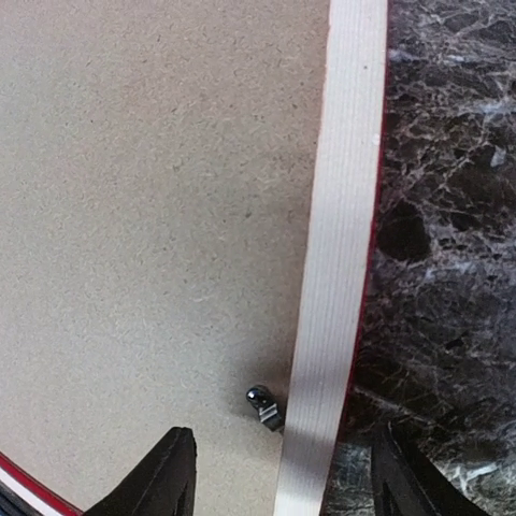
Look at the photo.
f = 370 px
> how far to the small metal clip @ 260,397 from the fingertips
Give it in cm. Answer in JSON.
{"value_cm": 2.5}
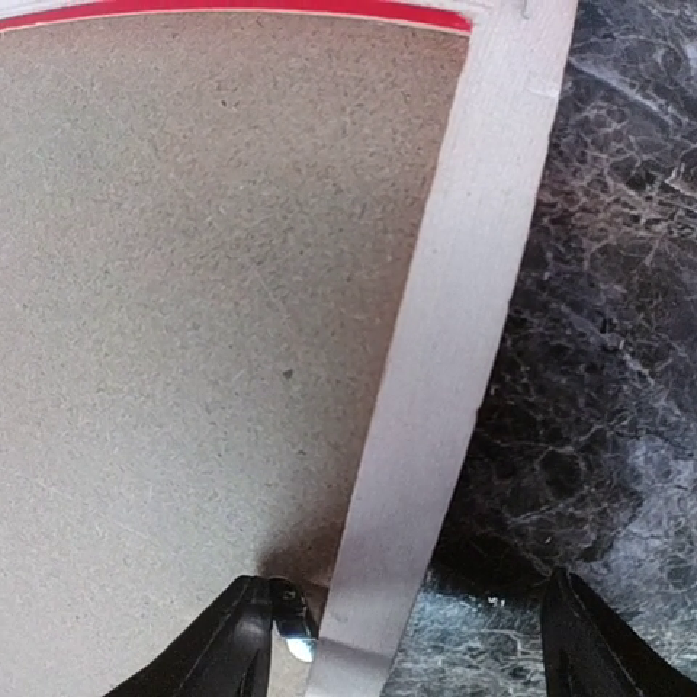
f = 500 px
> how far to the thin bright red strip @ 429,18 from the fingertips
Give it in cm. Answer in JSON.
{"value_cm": 11.7}
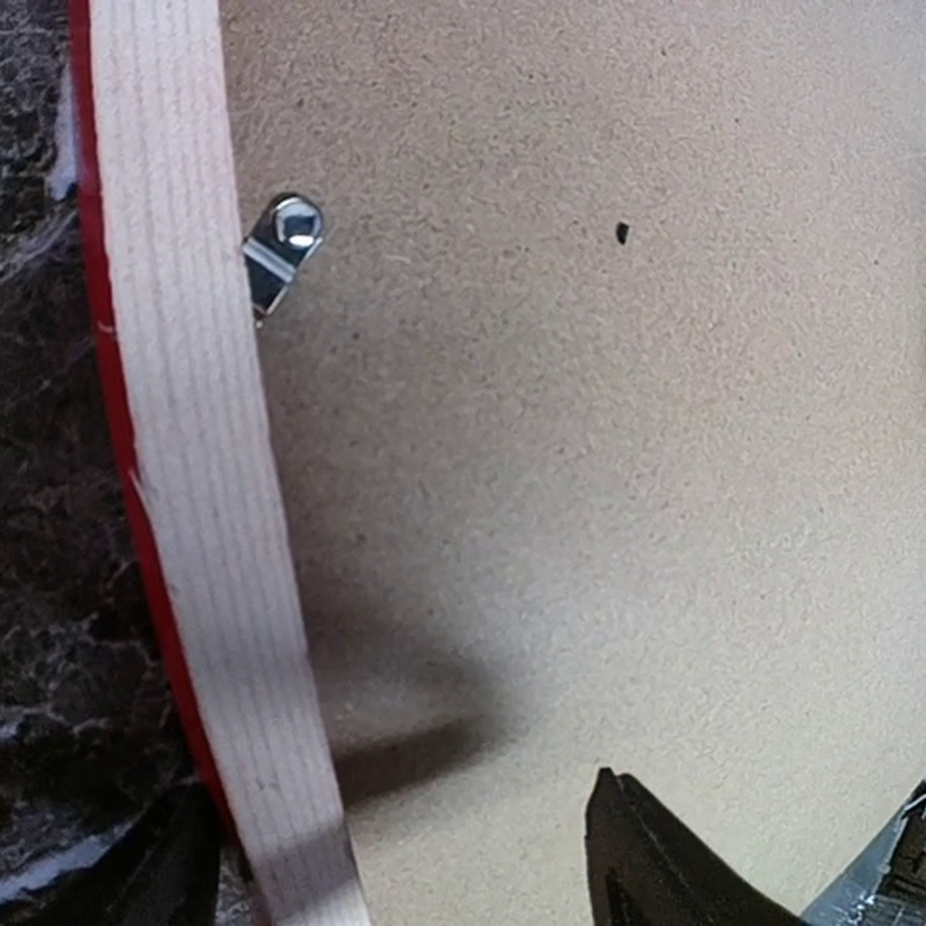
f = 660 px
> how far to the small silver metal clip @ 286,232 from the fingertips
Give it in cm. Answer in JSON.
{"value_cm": 8.6}
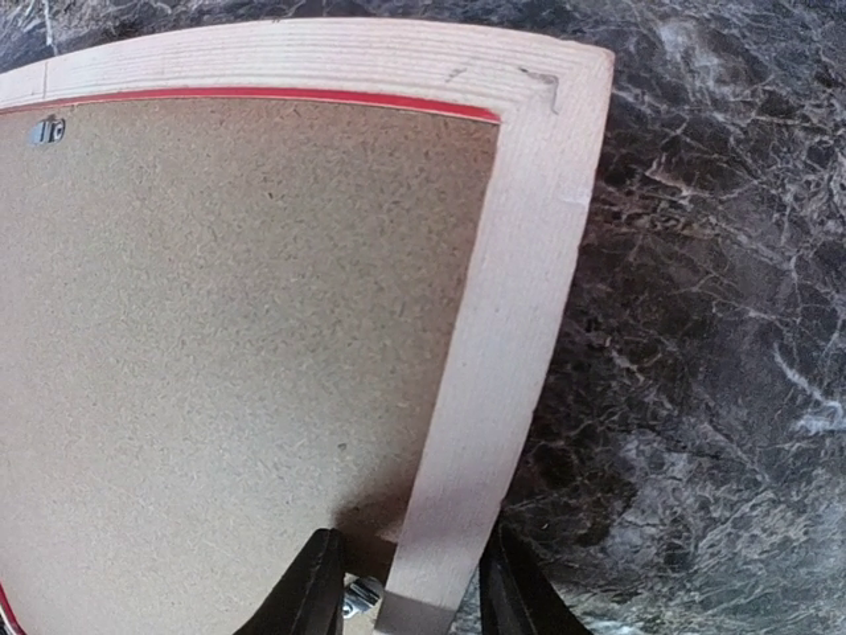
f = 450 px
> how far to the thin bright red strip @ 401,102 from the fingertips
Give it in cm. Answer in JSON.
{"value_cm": 9.2}
